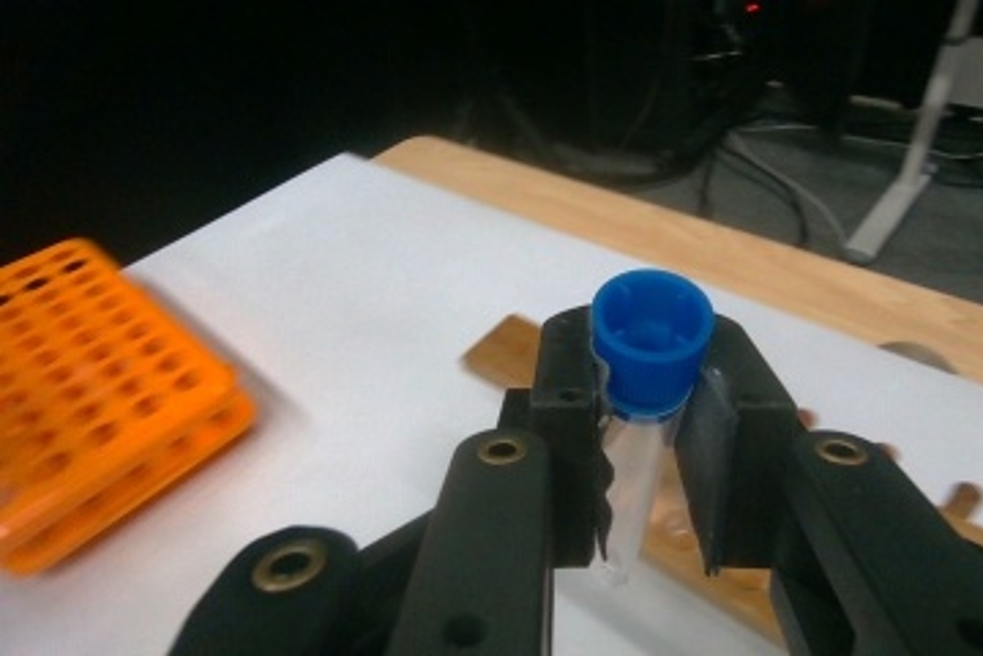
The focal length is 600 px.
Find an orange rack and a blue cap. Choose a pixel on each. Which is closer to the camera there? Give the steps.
Orange rack: pixel (126, 403), depth ≈ 30.8 cm
Blue cap: pixel (653, 315), depth ≈ 7.9 cm
Comparison: 7.9 < 30.8
Closer: blue cap
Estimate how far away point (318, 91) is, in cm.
123.2
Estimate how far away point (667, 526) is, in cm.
27.0
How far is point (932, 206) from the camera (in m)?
1.535
